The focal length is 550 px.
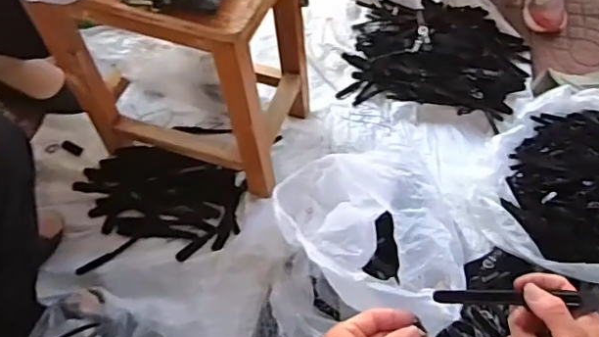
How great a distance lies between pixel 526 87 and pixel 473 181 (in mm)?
253

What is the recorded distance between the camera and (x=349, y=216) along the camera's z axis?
2.402 ft

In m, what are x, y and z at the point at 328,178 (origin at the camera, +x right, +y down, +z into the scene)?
(0.046, 0.016, 0.826)

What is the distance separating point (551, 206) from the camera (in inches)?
34.28

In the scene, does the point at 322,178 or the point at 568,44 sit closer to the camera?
the point at 322,178

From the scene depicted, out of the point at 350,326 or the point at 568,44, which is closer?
the point at 350,326

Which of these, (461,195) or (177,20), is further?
(461,195)

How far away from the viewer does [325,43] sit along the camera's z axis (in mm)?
1172

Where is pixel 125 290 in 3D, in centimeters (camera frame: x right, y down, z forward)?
(-26.7, 19.2, 90.9)

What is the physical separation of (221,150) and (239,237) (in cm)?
15.4

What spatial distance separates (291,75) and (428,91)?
10.36 inches

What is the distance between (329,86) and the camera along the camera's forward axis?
112.4 cm

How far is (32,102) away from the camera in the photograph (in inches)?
44.68

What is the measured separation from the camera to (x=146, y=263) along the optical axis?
3.079ft

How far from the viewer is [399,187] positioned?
79.7 centimetres

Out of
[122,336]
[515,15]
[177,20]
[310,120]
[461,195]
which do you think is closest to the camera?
[177,20]

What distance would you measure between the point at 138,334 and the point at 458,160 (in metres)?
0.61

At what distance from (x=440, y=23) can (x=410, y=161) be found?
41.6 cm

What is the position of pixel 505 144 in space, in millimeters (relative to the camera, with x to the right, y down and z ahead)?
(379, -45, 972)

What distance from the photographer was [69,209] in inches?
39.17

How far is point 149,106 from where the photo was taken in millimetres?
1119

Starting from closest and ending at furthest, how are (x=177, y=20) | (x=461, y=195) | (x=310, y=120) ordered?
(x=177, y=20)
(x=461, y=195)
(x=310, y=120)

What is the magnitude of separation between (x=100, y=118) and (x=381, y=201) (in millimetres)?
487
